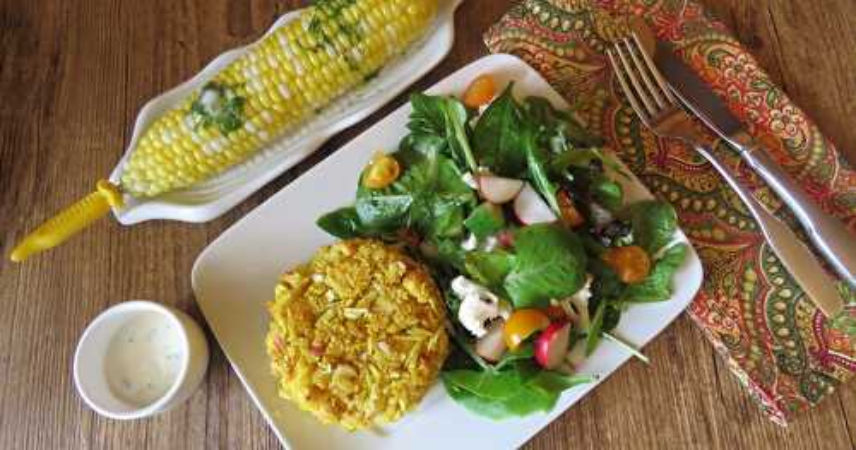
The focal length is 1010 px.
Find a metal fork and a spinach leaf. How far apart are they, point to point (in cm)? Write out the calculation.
Metal fork: pixel (683, 129), depth ≈ 55.5 cm
Spinach leaf: pixel (509, 389), depth ≈ 50.6 cm
Difference in the image plane ≈ 16.7 cm
Depth difference = 55.5 - 50.6 = 4.9 cm
Straight-line distance = √(difference in the image plane² + depth difference²) = √(16.7² + 4.9²) = 17.4 cm
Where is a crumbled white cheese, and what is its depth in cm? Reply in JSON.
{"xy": [478, 305], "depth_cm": 50.3}
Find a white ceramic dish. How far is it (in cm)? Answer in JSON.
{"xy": [101, 353], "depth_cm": 52.5}
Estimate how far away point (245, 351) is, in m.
0.532
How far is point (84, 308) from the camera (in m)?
0.568
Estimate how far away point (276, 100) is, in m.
0.548
